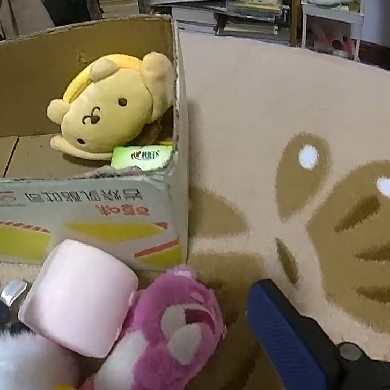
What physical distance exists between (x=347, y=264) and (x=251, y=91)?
205mm

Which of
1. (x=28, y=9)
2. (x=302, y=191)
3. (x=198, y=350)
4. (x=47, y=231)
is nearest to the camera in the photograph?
(x=198, y=350)

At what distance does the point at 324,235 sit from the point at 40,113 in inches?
10.42

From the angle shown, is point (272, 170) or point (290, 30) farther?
point (290, 30)

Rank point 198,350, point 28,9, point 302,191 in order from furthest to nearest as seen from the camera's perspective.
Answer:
point 28,9 > point 302,191 > point 198,350

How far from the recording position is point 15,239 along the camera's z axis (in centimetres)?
18.7

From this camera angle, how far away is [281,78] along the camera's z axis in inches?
14.01

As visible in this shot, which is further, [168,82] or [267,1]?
[267,1]

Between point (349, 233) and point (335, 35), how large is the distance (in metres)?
1.081

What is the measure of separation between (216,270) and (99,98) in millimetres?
146

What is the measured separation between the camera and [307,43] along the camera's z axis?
1000mm

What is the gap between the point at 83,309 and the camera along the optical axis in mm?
140

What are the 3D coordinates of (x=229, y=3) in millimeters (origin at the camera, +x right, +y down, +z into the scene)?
(142, -597, 925)

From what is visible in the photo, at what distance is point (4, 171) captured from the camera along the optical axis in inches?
10.79

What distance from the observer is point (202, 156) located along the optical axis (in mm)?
284

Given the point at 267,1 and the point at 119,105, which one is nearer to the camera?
the point at 119,105

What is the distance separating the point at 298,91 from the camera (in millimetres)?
337

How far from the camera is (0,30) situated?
91.4cm

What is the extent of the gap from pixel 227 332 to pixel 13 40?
26.5cm

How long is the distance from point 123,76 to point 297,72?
234 millimetres

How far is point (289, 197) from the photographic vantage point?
0.253 m

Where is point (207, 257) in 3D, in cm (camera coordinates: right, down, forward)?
(1.0, 4.3, 22.7)

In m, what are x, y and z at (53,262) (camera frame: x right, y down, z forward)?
(-0.069, 0.035, 0.152)
